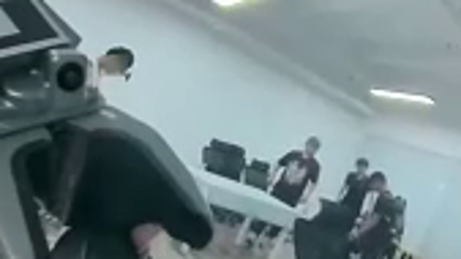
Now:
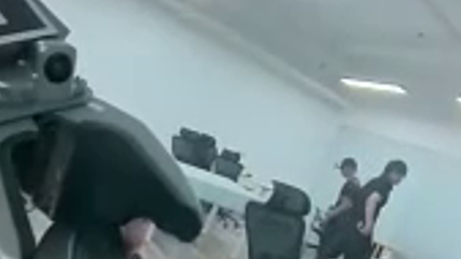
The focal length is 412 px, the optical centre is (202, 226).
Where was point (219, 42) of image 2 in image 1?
[250, 54]
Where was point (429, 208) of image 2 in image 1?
[456, 217]
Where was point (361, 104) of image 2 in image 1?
[389, 114]
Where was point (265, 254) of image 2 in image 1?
out of view
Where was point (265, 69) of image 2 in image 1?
[295, 81]
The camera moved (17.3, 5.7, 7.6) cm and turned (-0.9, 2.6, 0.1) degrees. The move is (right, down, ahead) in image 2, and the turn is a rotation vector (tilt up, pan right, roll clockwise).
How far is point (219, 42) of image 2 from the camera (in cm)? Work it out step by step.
Same point in image 1: (250, 54)
Lens distortion: too large to triangulate
Depth by eye ≈ 549.3 cm
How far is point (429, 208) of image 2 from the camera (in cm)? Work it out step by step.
Same point in image 1: (456, 217)
Lens distortion: too large to triangulate
Depth by eye ≈ 497.2 cm
